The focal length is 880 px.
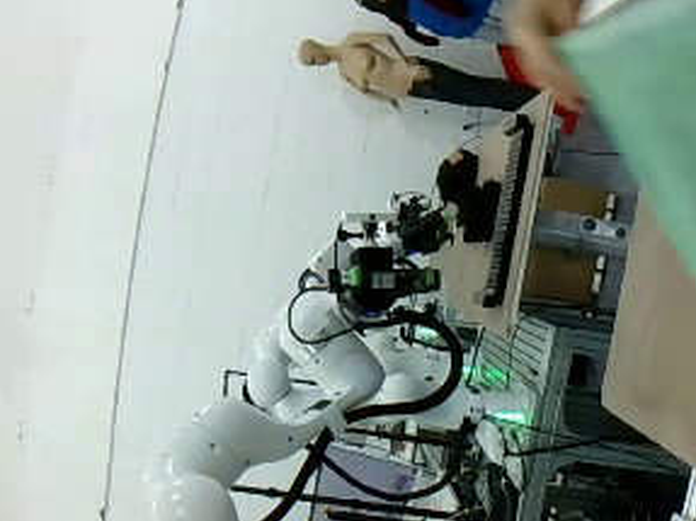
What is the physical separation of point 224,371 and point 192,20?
2.219 metres

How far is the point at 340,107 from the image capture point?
5.460 metres

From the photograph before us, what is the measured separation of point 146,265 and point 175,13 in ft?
5.250

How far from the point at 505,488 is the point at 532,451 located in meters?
0.176

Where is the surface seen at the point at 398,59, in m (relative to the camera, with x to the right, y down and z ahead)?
(0.296, -1.256, 5.375)

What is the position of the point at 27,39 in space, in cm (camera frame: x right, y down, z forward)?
(-209.5, -145.3, 536.7)

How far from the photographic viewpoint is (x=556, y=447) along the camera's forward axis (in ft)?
6.814

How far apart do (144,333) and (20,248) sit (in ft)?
3.216

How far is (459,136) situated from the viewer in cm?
554.0

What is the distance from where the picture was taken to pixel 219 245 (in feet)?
17.756

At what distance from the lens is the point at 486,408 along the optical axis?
7.104ft

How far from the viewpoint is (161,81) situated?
17.723ft

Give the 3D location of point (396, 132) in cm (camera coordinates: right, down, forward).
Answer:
(29.4, -81.3, 549.7)

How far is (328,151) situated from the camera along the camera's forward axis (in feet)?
17.900

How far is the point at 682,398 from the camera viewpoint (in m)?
0.939

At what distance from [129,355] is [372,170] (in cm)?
189.9

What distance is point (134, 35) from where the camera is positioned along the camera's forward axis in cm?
539.2

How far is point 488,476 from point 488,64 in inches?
149.58
